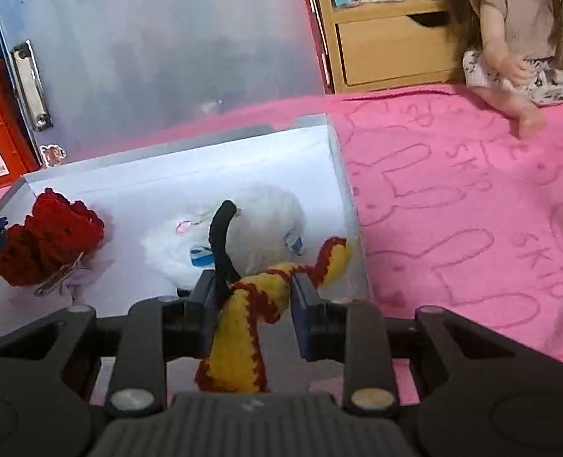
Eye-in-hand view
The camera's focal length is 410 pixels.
**Estimate the distance between the camera and the surface at (272, 340). I need it in centimetres. Tell me briefly.**
Depth: 19.2 cm.

**Estimate the distance between the camera and the surface at (424, 338). I need it in centimetres. Tell me briefly.**
Depth: 8.3 cm.

**Estimate the distance between the camera and the surface at (232, 66). I need it in centimetres. Tell me briefly.**
Depth: 38.8 cm.

**Estimate the distance between the camera and the surface at (70, 194). I need it in centimetres. Tell me briefly.**
Depth: 34.3 cm.

**Estimate the distance between the camera and the surface at (40, 382). I need it in centimetres. Tell me briefly.**
Depth: 5.6 cm.

